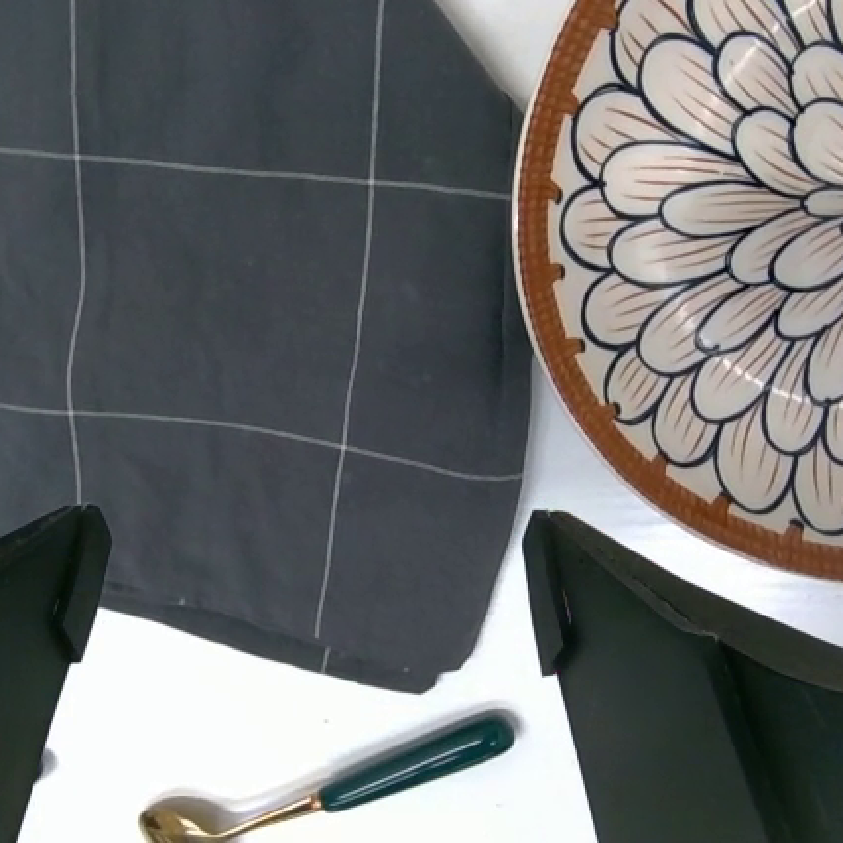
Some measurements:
> how far do the fingers have to go forward to get to the plate at (x=733, y=192)
Give it in metres.
I'd say 0.109 m.
> Looking at the image, how far left or right of the fingertips is the plate at (x=733, y=192)? Give it in metres.
Probably 0.115 m right.
